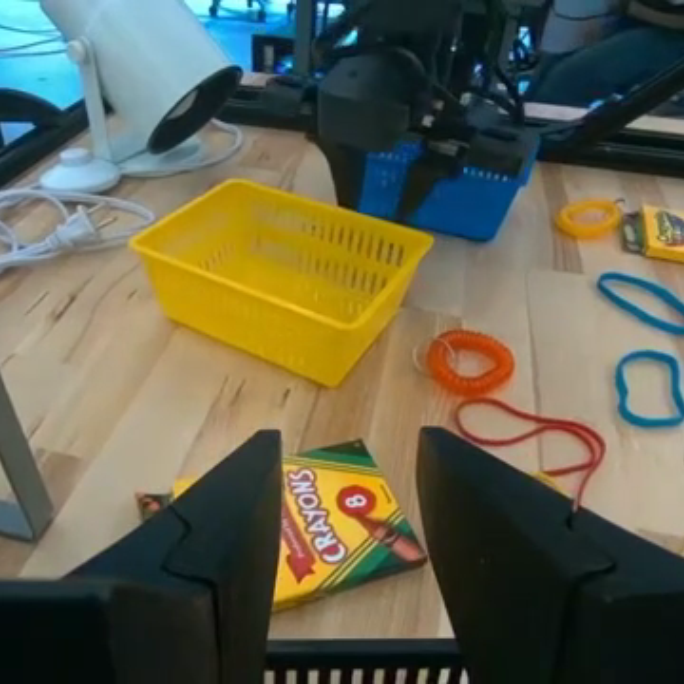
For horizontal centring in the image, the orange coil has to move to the left.
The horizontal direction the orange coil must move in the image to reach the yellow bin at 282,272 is left.
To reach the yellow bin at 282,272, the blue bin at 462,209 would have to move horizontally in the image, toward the left.
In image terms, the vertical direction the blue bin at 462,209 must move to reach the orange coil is down.
